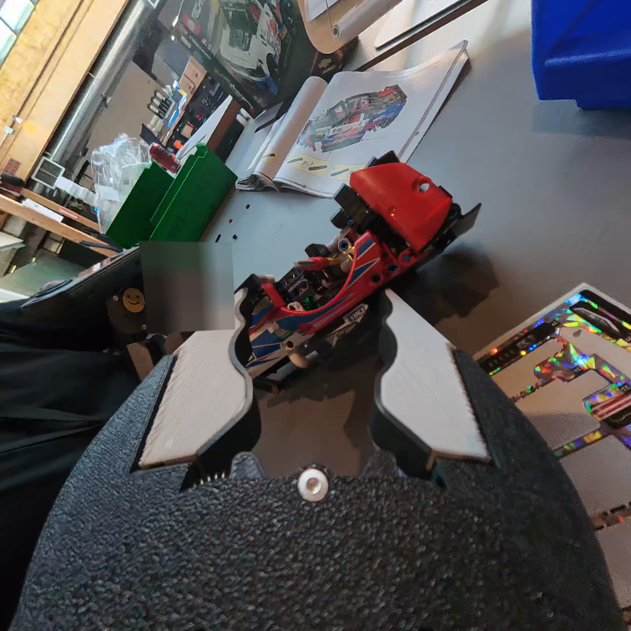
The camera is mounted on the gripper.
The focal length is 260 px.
The camera is separated from the blue bin at <580, 51> by 14.6 cm.
Straight-line distance, the open instruction booklet at <341, 136> to the blue bin at <580, 51>: 28.6 cm.
Between the grey counter at <512, 204> and the shiny sticker sheet at <563, 368>, the distance is 12.1 cm.
The estimated distance from pixel <520, 140> to pixel <560, 54> is 5.8 cm.
